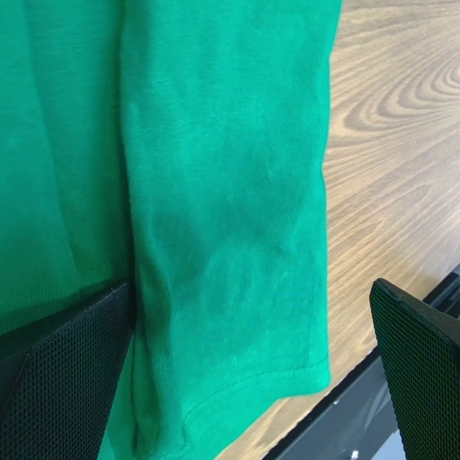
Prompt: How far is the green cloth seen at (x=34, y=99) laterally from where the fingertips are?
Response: Probably 5.7 cm to the left.

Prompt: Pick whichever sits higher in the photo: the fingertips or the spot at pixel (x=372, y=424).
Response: The fingertips are higher in the photo.

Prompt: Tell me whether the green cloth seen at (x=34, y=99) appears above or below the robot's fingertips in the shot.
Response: The green cloth seen at (x=34, y=99) appears above the robot's fingertips in the shot.

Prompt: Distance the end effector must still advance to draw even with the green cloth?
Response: Approx. 1.8 cm.

